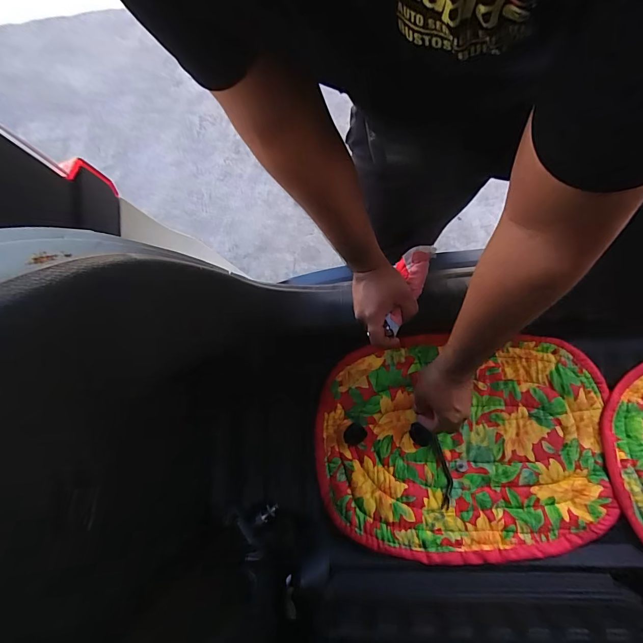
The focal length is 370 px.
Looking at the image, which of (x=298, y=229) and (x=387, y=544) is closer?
(x=387, y=544)

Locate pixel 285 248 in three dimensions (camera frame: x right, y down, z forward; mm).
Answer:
(-141, -280, 1420)

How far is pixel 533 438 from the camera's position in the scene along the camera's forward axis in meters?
0.62

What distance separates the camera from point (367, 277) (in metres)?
0.55

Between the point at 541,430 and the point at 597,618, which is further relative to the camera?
the point at 541,430

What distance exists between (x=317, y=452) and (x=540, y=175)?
533 millimetres

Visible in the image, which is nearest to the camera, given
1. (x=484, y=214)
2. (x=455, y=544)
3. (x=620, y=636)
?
(x=620, y=636)

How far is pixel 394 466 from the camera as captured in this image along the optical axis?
623 millimetres

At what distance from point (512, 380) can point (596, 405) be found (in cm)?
14.3

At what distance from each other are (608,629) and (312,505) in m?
0.42

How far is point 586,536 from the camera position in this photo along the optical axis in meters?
0.58

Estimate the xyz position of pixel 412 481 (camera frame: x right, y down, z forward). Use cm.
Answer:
(15.4, 26.9, 61.9)

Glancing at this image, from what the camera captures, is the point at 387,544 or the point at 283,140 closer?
the point at 283,140

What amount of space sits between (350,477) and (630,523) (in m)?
0.44

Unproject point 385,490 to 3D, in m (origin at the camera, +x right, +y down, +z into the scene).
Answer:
(0.108, 0.283, 0.614)

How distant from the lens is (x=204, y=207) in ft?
5.09

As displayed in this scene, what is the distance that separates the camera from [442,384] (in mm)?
527

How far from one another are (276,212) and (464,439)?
1.14 meters

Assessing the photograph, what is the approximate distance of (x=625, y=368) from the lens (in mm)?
639

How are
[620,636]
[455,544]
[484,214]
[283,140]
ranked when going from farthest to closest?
[484,214], [455,544], [620,636], [283,140]

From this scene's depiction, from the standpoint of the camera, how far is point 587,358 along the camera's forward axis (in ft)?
2.11

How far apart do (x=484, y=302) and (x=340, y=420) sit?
0.35 metres

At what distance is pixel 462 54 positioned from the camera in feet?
0.74
